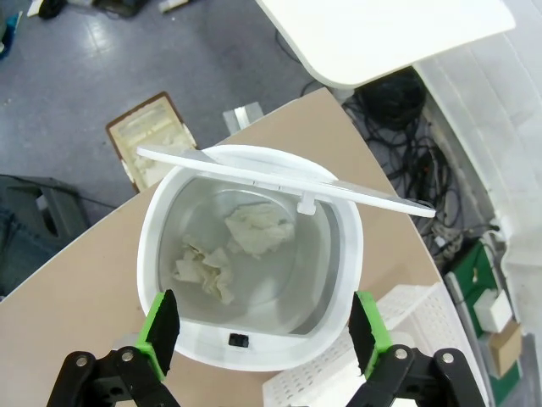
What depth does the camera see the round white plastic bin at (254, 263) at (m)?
0.280 m.

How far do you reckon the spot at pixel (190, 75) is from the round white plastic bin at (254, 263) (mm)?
1170 mm.

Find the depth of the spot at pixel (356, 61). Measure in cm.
35.3 cm.

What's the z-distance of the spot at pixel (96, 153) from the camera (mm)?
1116 mm.

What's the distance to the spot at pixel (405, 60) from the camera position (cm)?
36.8 cm.

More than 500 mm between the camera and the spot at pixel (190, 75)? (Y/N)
Y.

